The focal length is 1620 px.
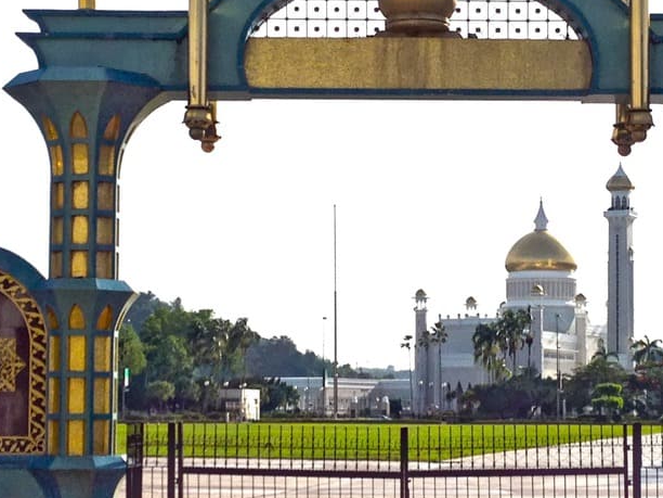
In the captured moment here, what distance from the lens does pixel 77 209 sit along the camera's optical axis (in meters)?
18.4

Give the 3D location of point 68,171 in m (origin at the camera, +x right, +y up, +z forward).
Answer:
(-2.96, 0.87, 18.49)

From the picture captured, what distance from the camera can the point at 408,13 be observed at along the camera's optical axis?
18159mm

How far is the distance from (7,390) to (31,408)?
35 centimetres

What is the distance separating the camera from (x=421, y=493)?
24.2 m

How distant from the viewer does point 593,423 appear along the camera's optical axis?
233 ft

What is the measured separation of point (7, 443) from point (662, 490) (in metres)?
11.3

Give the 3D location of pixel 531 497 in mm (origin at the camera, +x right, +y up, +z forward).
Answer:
(2962, -3676, 23979)

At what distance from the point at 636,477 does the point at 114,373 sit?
5982 mm

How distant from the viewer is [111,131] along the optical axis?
61.0 ft

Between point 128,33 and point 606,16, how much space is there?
17.8ft

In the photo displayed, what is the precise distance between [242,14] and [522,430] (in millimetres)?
47309

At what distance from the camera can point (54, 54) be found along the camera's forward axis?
18.6 m

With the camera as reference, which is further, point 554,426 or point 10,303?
point 554,426

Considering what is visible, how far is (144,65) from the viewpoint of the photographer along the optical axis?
18.6m

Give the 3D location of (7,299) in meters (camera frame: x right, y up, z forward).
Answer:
(-3.65, -0.57, 18.52)

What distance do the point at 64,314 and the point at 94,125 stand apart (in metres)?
2.14

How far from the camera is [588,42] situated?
1828cm

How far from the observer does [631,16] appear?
18.3 metres

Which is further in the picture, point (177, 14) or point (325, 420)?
point (325, 420)

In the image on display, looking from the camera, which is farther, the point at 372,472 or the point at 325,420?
the point at 325,420
